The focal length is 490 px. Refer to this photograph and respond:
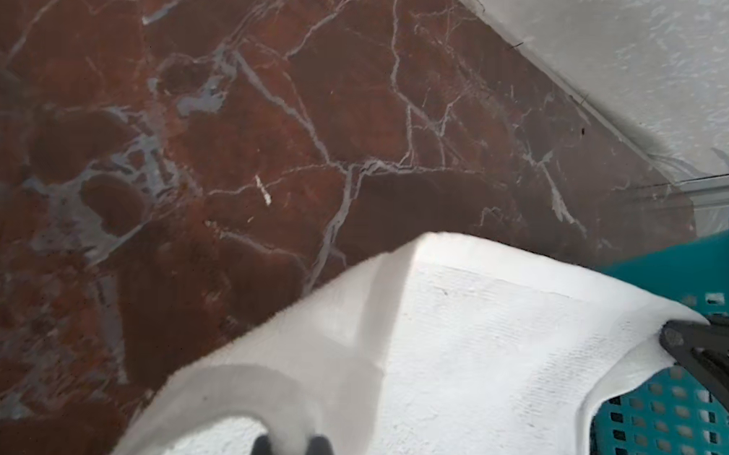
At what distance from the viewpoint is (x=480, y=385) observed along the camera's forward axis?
26.2cm

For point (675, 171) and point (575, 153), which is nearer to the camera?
point (575, 153)

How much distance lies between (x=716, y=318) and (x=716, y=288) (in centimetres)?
7.2

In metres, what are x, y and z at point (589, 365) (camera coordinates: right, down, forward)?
(0.121, 0.070, 0.297)

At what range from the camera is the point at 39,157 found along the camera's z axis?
12.9 centimetres

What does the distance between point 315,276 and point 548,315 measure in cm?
13.1

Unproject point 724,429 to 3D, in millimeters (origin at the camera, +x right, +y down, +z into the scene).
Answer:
(213, 112, 338)

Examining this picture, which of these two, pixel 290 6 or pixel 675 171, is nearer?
pixel 290 6

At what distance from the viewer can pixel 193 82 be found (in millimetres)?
169

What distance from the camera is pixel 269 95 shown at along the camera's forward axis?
195mm

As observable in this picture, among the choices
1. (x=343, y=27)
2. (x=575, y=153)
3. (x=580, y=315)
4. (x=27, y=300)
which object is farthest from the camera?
(x=575, y=153)

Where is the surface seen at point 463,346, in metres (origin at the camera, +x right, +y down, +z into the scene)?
(0.045, 0.053, 0.251)

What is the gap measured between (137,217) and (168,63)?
2.10 inches

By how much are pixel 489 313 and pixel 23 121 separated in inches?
8.37

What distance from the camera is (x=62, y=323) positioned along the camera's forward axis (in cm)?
13.0

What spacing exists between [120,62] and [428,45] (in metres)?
0.19

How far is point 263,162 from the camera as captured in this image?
0.19 meters

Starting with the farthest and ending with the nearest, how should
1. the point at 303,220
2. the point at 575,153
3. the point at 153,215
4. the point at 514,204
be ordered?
the point at 575,153, the point at 514,204, the point at 303,220, the point at 153,215

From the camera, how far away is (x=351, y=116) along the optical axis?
232 mm

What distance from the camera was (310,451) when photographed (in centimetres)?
9.0

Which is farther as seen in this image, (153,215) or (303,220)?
(303,220)

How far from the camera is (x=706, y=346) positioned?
0.28 metres

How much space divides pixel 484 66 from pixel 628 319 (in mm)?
167
